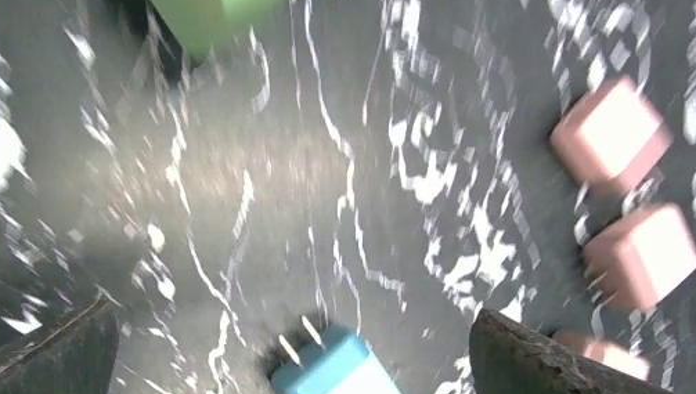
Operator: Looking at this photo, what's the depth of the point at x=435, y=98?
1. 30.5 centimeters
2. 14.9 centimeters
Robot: 1.
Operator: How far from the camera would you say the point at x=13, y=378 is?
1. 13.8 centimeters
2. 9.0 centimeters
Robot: 2.
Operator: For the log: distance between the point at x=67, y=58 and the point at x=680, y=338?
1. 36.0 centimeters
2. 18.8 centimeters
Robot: 1.
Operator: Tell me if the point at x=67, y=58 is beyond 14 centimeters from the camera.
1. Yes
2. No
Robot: 1.
